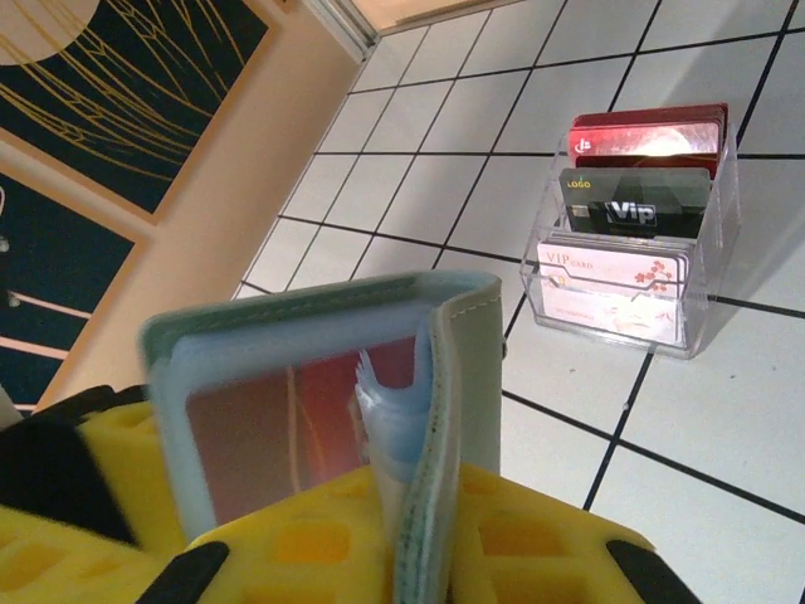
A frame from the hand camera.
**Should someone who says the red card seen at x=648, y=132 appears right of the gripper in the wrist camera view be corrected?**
no

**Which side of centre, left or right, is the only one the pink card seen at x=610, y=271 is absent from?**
left

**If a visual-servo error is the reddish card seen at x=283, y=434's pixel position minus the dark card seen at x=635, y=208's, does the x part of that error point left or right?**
left

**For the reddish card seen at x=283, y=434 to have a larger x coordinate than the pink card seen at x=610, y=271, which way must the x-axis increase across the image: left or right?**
left

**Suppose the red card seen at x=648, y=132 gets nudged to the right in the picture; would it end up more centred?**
no

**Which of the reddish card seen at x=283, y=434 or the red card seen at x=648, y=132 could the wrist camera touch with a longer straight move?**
the red card

